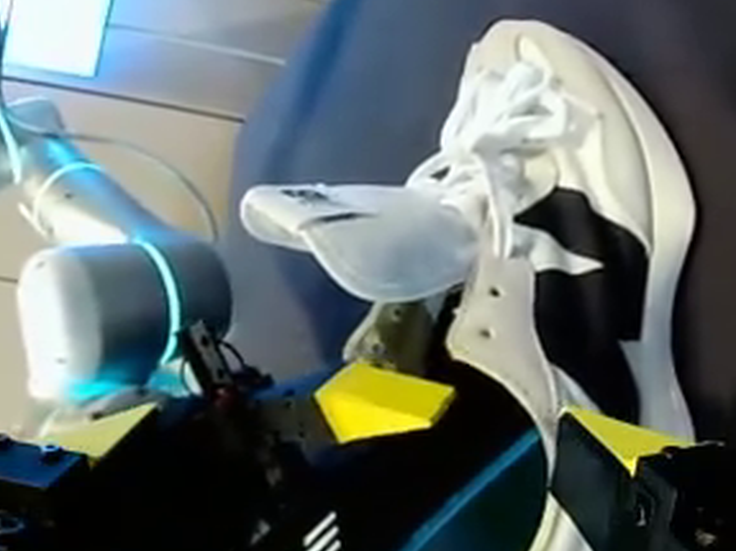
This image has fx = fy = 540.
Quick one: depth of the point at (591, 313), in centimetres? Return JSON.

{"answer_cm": 17.2}

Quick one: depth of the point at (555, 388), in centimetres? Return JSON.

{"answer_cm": 15.7}

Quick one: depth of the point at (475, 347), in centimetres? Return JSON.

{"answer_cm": 15.8}

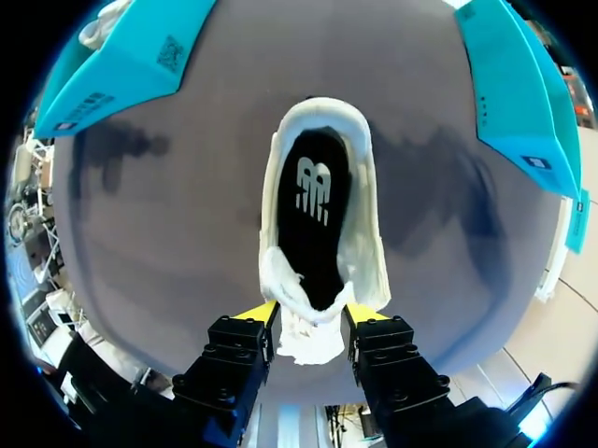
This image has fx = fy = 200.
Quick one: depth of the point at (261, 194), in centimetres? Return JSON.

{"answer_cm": 20.2}

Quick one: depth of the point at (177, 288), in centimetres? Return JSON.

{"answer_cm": 23.4}

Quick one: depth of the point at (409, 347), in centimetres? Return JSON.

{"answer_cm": 6.6}

